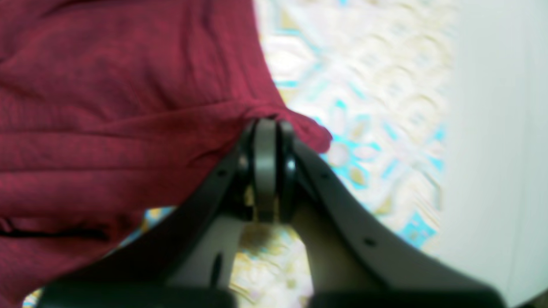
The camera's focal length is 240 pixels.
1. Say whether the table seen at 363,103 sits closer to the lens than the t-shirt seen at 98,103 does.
No
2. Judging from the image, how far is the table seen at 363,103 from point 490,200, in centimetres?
Around 13.6 cm
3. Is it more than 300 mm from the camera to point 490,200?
No
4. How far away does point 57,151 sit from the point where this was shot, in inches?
Around 4.8 in
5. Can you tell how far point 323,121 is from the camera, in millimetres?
Around 165 mm
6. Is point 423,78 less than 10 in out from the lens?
Yes
